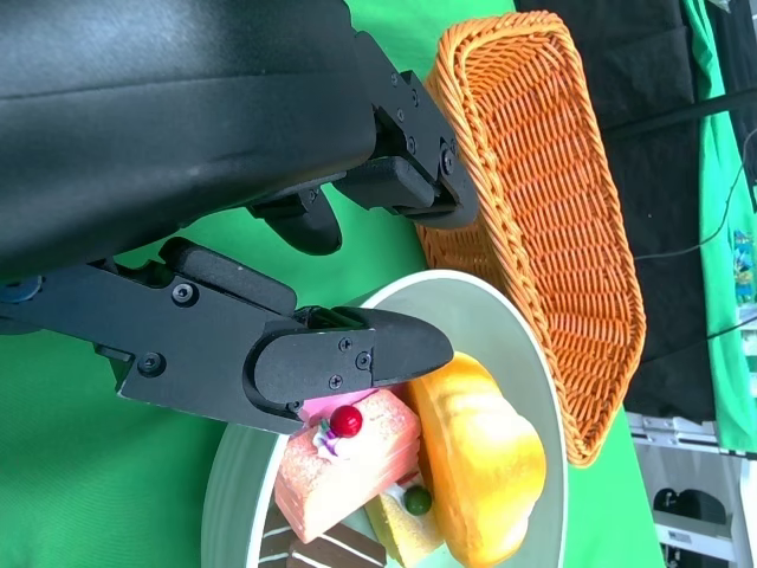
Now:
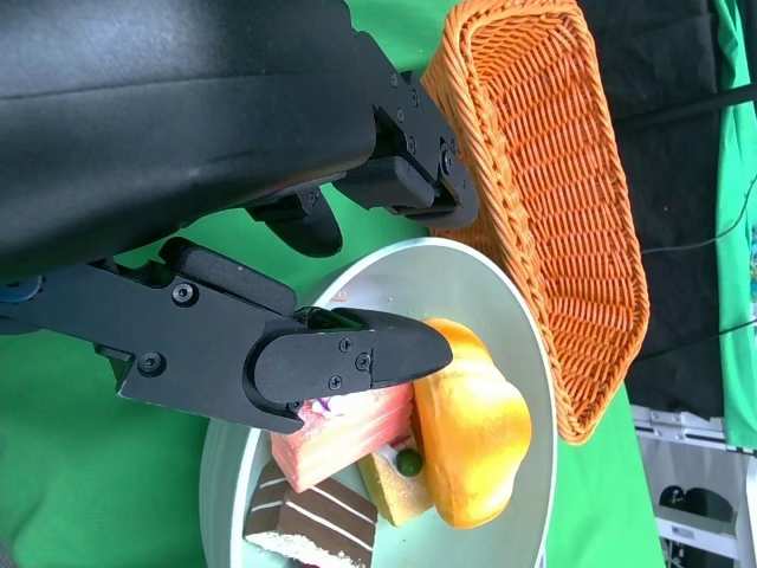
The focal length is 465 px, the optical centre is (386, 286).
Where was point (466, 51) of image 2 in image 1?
[461, 74]
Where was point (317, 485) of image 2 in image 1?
[325, 533]
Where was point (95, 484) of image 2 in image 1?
[85, 549]
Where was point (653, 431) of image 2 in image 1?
[646, 437]
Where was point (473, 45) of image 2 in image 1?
[466, 67]
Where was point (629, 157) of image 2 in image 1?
[615, 169]
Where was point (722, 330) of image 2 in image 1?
[710, 335]
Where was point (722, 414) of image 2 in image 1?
[713, 418]
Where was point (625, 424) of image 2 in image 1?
[622, 435]
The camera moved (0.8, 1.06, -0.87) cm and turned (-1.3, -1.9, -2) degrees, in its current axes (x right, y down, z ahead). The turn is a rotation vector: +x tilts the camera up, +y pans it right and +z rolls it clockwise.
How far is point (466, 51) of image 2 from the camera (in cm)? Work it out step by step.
In image 1: (461, 74)
Lens distortion: small
Without the rotation = (461, 74) rotated by (1.3, 1.9, 2) degrees = (485, 63)
Disparity in x = 485 − 466 = 19 px
Pixels from centre = 485 − 386 = 99 px
Depth = (focal length × move right − pixels from centre × move ahead) ÷ disparity = (465 × 0.8 − 99 × (-0.87)) ÷ 19 = (372 − (-86.13)) ÷ 19 = 458.13 ÷ 19 = 24.1 cm
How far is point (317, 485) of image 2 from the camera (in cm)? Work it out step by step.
In image 1: (325, 533)
Lens distortion: small
Without the rotation = (325, 533) rotated by (1.3, 1.9, 2) degrees = (333, 517)
Disparity in y = 517 − 485 = 32 px
Pixels from centre = 517 − 286 = 231 px
Depth = (focal length × move down − pixels from centre × move ahead) ÷ disparity = (465 × 1.06 − 231 × (-0.87)) ÷ 32 = (492.9 − (-200.97)) ÷ 32 = 693.87 ÷ 32 = 21.7 cm
